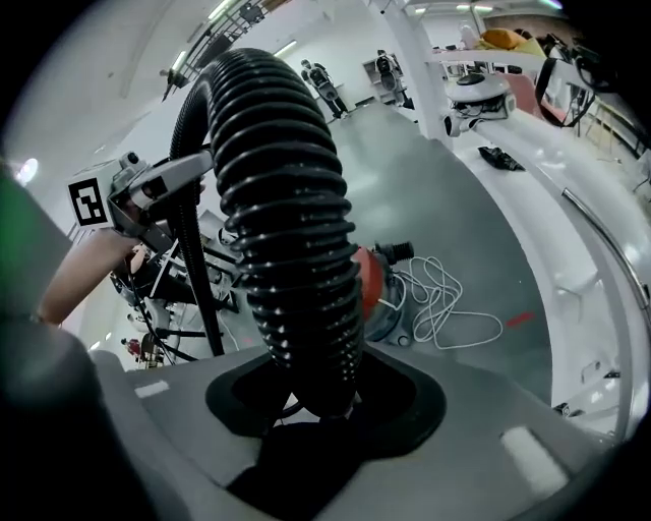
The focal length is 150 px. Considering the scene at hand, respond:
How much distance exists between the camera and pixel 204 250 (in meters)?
1.162

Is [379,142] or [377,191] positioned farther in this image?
[379,142]

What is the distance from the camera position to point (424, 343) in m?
0.532

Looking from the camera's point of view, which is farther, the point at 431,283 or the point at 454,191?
the point at 454,191

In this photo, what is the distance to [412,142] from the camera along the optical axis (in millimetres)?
1145

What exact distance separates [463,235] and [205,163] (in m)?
0.952

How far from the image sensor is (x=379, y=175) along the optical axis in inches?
45.72

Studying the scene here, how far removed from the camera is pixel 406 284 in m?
0.682

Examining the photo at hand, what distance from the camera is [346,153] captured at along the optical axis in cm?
173.2

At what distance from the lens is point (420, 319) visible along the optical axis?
0.583 metres

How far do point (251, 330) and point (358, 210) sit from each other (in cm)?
126.1

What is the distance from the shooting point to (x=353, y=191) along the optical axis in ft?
4.073

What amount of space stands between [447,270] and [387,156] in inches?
48.88

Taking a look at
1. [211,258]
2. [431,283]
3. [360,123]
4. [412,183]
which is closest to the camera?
[431,283]

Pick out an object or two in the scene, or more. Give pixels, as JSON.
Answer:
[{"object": "loose white power cord", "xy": [439, 296]}, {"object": "hose", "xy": [287, 225]}]

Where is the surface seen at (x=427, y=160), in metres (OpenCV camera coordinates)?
(0.807, -0.815, 0.947)

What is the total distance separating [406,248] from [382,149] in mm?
1565

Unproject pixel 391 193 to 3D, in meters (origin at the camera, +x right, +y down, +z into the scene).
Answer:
(0.471, -0.499, 0.998)
